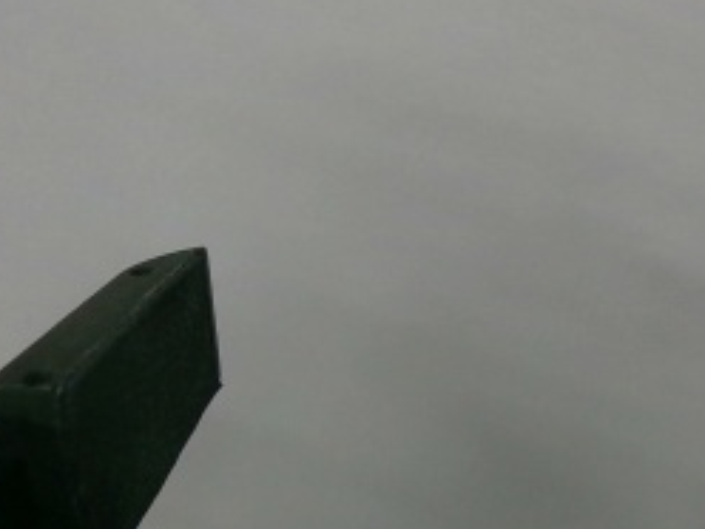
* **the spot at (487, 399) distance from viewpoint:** 141 mm.
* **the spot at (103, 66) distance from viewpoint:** 180 mm.
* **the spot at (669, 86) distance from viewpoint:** 191 mm.
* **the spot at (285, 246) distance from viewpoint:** 157 mm.
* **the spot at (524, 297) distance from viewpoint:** 154 mm.
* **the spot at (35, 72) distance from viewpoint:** 178 mm.
